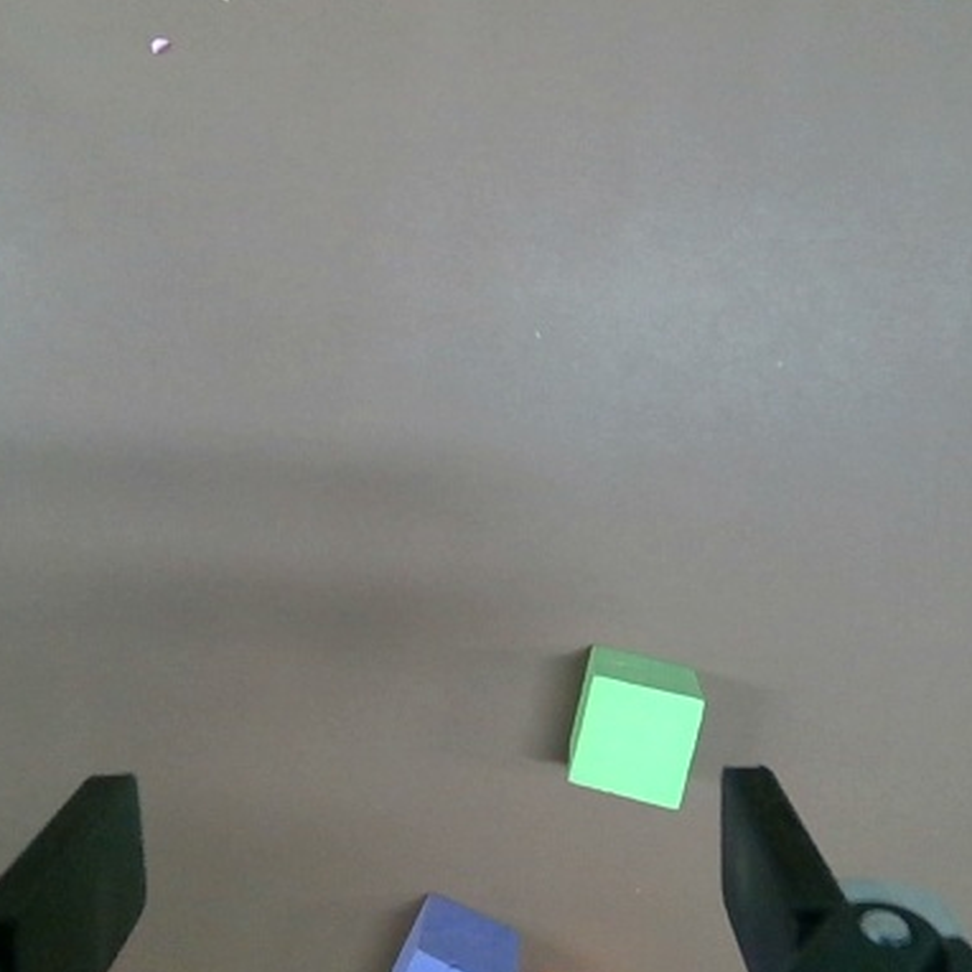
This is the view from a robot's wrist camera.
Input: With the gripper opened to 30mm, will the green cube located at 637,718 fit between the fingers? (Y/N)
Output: N
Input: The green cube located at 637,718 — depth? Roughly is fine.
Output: I'd estimate 20in.
